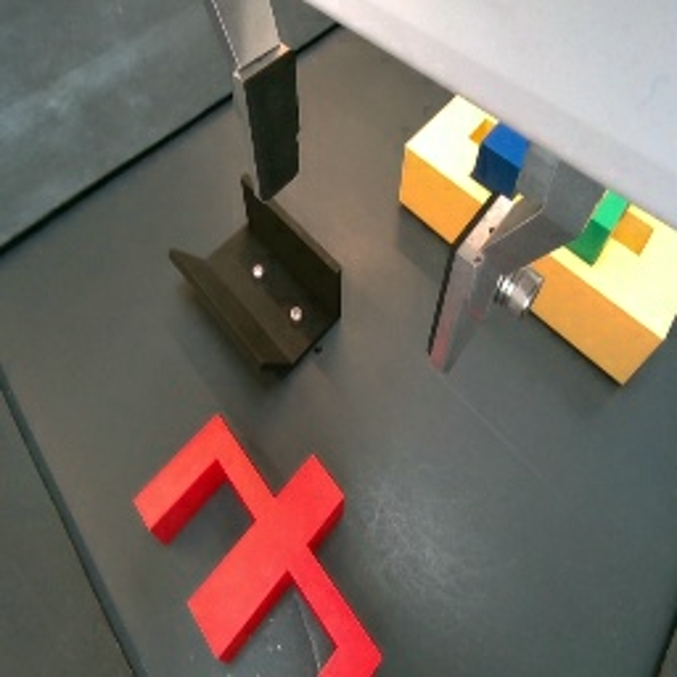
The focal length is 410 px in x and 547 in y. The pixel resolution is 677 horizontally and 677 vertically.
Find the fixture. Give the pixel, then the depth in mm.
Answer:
[265, 297], 361 mm

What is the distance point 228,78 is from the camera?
0.486m

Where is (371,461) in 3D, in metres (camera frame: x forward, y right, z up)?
(0.305, 0.030, -0.068)

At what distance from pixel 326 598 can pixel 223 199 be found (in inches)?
12.06

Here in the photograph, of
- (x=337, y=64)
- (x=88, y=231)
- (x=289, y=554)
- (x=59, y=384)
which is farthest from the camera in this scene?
(x=337, y=64)

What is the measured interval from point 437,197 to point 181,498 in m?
0.283

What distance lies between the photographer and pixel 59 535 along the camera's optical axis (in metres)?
0.272

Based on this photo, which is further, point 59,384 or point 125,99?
point 125,99

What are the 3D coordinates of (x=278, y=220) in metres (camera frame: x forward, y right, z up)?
(0.346, -0.044, 0.074)

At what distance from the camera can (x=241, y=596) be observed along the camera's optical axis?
9.43 inches

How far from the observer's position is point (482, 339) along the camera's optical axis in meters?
0.349

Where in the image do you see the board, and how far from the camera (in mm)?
(448, 175), 357 mm

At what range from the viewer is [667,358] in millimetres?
341

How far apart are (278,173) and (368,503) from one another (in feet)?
0.617

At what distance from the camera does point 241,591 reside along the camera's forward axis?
0.789 ft

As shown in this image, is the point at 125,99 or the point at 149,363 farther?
the point at 125,99

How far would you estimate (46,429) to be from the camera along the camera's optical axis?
1.037 feet

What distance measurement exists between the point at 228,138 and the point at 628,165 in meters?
0.462

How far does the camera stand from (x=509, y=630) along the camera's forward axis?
0.845 ft
